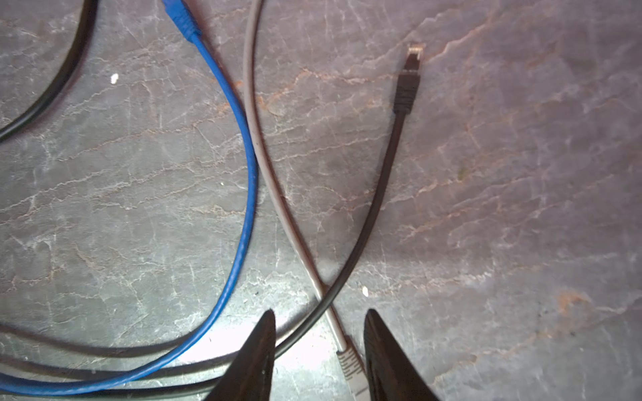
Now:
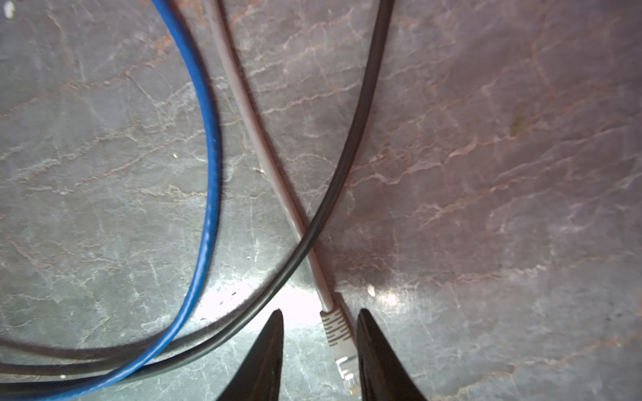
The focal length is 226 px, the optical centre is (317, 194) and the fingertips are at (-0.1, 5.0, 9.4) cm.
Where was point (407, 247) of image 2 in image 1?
[392, 257]
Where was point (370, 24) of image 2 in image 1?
[365, 105]
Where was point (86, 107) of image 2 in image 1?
[159, 146]
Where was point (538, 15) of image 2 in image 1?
[469, 106]
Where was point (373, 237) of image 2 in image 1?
[366, 248]
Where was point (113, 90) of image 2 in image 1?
[181, 135]
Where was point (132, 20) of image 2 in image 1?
[203, 91]
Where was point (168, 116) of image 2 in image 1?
[220, 155]
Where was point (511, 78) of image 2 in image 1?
[456, 143]
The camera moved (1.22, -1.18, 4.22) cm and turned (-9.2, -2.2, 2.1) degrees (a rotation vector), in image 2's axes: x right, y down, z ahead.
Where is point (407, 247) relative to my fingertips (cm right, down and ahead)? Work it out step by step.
Match in image 1: (392, 257)
Lens distortion: small
With the camera's turn undone = (392, 257) rotated by (9.2, 2.2, -2.1) degrees = (401, 217)
Disparity in y = 217 - 247 = -30 px
Pixels from centre = 217 - 194 = 23 px
Depth = (focal length · move down - pixels from centre · move ahead) / disparity = (226 · (-1.18) - 23 · 4.22) / (-30) = (-266.68 - 97.06) / (-30) = -363.74 / (-30) = 12.1 cm
Right of the camera ≈ 4.9 cm
Down from the camera ≈ 2.6 cm
Offset = (right, down, depth) - fingertips = (4.9, 2.6, 12.1) - (-0.1, 5.0, 9.4) = (5.0, -2.4, 2.7) cm
If I closed now, would that point be between the fingertips? no
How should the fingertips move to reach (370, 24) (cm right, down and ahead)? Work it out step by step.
Match in image 1: (365, 105)
Lens distortion: small
With the camera's turn undone = (365, 105) rotated by (9.2, 2.2, -2.1) degrees = (374, 57)
Disparity in y = 57 - 24 = 33 px
Pixels from centre = 57 - 194 = -137 px
Depth = (focal length · move down - pixels from centre · move ahead) / disparity = (226 · (-1.18) - (-137) · 4.22) / 33 = (-266.68 - (-578.14)) / 33 = 311.46 / 33 = 9.4 cm
Right of the camera ≈ 2.3 cm
Down from the camera ≈ -6.7 cm
Offset = (right, down, depth) - fingertips = (2.3, -6.7, 9.4) - (-0.1, 5.0, 9.4) = (2.4, -11.7, 0.0) cm
If I closed now, would that point be between the fingertips? no
